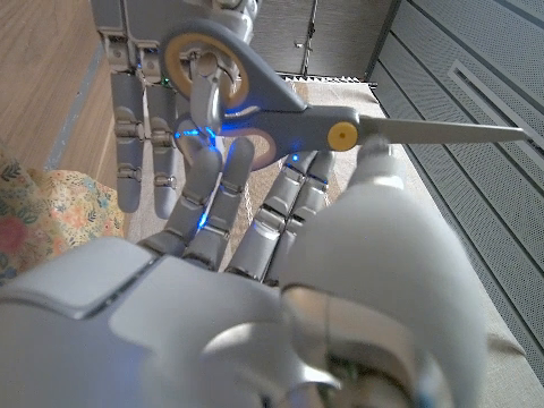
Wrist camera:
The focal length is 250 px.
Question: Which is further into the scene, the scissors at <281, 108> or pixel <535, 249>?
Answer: pixel <535, 249>

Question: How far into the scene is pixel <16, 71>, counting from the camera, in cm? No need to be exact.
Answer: 28 cm

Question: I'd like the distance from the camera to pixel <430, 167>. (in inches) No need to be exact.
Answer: 63 in

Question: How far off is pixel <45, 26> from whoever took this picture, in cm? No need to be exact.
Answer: 33 cm

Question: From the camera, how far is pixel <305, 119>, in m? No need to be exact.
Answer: 0.14 m

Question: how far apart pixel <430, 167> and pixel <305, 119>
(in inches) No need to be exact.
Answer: 69 in

